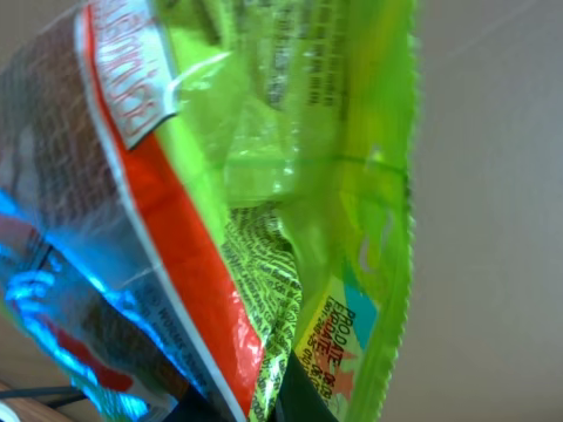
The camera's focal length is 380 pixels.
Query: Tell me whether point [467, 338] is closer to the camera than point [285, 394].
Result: no
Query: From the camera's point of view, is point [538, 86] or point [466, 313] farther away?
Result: point [466, 313]
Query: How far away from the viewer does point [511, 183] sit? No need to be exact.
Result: 28 cm
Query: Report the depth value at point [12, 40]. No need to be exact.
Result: 17 cm
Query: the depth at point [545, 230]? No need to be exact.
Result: 32 cm
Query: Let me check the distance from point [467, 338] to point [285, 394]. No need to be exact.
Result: 36 cm
